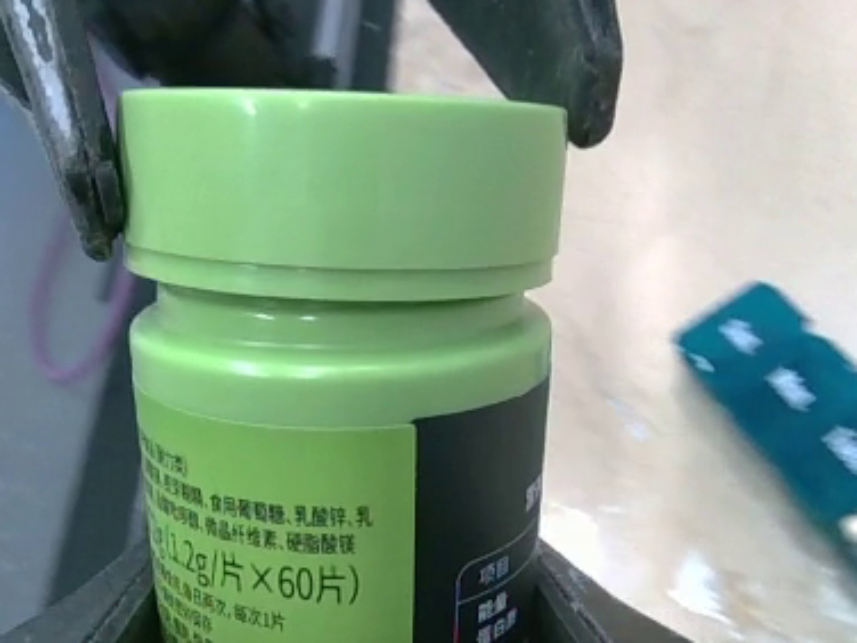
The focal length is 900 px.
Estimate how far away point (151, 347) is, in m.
0.09
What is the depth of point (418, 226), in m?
0.08
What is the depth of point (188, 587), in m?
0.10
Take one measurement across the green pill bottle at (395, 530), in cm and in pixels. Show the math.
Actual span ≈ 4.4 cm
Endpoints: (149, 530), (536, 530)
Apparent span = 536 − 149 = 387 px
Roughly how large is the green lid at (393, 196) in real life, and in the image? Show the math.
Actual span ≈ 4.3 cm
Endpoints: (129, 190), (560, 201)
Apparent span = √((560 − 129)² + (201 − 190)²) = 431 px
